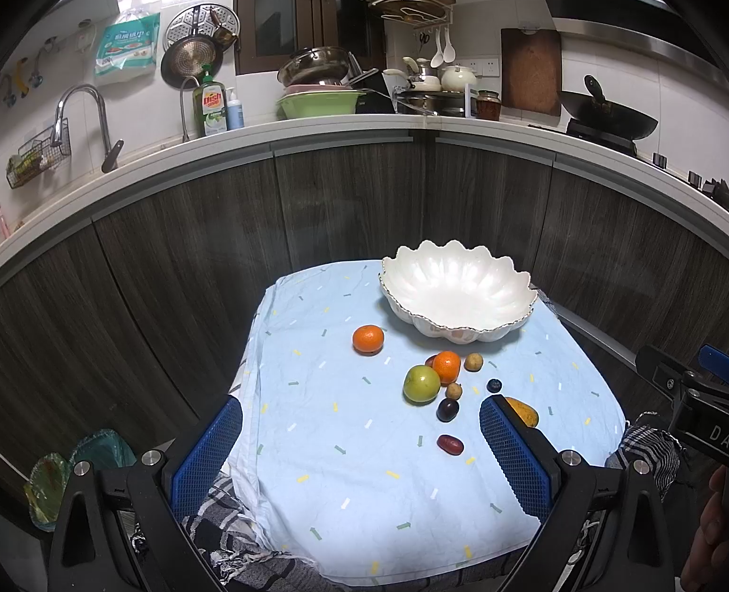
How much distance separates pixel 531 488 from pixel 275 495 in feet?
0.948

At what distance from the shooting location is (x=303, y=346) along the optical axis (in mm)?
448

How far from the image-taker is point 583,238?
1.579 ft

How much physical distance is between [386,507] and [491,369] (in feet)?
0.826

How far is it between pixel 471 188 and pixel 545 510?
0.757m

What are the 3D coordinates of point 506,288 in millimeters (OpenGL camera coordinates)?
(278, 18, -523)

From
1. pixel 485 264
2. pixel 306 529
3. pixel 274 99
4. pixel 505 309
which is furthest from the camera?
pixel 274 99

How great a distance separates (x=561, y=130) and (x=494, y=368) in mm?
1011

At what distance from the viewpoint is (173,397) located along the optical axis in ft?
2.019

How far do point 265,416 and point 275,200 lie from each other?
44.6cm

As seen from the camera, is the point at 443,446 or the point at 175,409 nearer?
the point at 443,446

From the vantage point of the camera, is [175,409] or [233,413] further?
[175,409]

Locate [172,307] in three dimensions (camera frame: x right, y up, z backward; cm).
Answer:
(-42.1, -1.9, -53.7)

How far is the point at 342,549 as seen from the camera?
202 mm

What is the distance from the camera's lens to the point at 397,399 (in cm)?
36.4

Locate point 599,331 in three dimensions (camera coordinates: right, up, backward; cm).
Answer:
(54.7, -7.2, -50.7)

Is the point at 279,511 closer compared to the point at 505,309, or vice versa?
the point at 279,511

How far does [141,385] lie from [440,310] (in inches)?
28.45

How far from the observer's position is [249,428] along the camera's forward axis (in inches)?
12.60

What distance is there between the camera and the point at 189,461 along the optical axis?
0.062 meters

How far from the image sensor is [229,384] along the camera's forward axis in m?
0.718

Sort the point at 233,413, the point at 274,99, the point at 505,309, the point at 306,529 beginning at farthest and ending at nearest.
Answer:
the point at 274,99 → the point at 505,309 → the point at 306,529 → the point at 233,413

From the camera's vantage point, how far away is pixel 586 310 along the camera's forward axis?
0.523 metres
